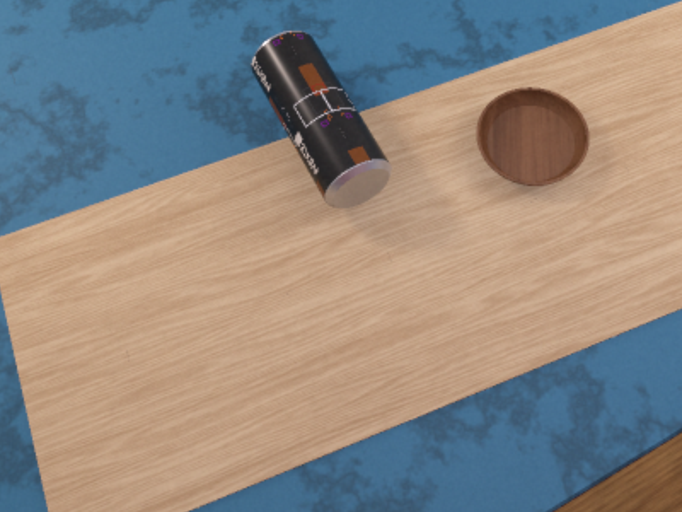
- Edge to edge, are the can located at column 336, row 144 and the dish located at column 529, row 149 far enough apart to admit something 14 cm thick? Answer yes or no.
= No
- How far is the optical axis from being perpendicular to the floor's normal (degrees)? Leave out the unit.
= 67
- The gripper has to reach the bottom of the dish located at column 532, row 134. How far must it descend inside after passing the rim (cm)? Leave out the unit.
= 1
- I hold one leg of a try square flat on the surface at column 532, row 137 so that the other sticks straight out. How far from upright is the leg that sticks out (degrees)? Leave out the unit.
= 0
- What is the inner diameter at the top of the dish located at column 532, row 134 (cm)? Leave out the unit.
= 8
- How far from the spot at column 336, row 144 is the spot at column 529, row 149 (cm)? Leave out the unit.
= 15
